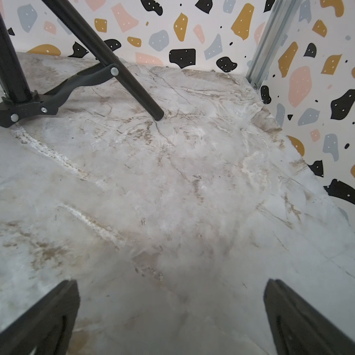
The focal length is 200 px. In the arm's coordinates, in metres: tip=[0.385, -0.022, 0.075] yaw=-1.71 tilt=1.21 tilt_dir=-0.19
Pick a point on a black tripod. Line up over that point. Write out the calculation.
Black tripod: at (16, 92)
Spot straight below the gripper: (161, 314)
Offset right in the picture ≈ -0.162 m
Offset up in the picture ≈ 0.168 m
Picture right, in the arm's axes = (cos(yaw), sin(yaw)) = (cos(-1.71), sin(-1.71)) = (-0.139, -0.990)
Picture up, in the arm's axes = (-sin(yaw), cos(yaw)) = (0.990, -0.139)
Move = offset right × picture right + offset up × picture up = -0.162 × (-0.139, -0.990) + 0.168 × (0.990, -0.139) = (0.189, 0.137) m
Goal = tip + move = (0.385, -0.022) + (0.189, 0.137) = (0.574, 0.115) m
Distance to move = √(0.189² + 0.137²) = 0.233 m
Lined up before the move (within 0.02 m)? 0.233 ≥ 0.02, so no
